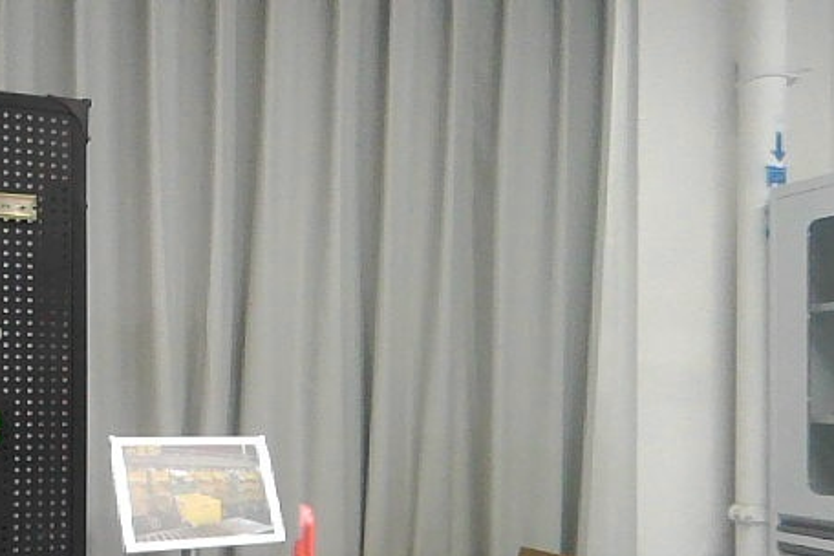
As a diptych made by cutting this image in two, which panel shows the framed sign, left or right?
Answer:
Left
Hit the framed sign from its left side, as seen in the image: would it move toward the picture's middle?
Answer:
Yes
